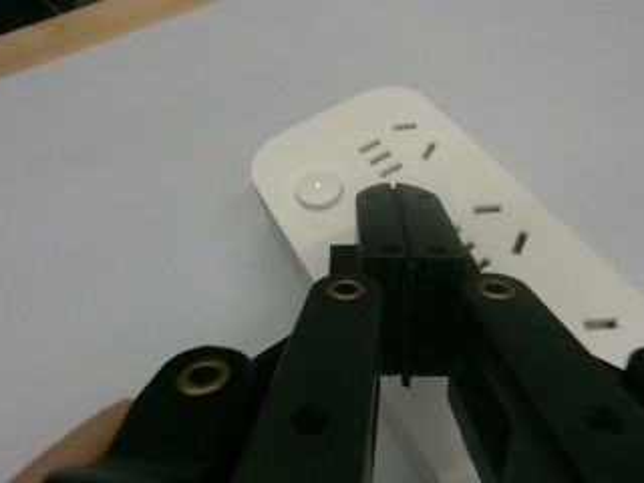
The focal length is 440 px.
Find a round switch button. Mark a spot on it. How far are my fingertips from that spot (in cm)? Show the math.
Where the fingertips would meet: at (401, 249), depth: about 11.2 cm
Round switch button: at (320, 188), depth: about 14.2 cm
Ahead = object depth - fingertip depth = 14.2 - 11.2 = 3.0 cm
Right of the fingertips: about -2.3 cm
Down from the fingertips: about -1.9 cm
Straight-line distance = sqrt(ahead^2 + right^2 + down^2) = sqrt(3.0^2 + (-2.3)^2 + (-1.9)^2) = 4.2 cm
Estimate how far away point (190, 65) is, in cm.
24.4
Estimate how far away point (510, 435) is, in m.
0.064
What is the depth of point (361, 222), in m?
0.094
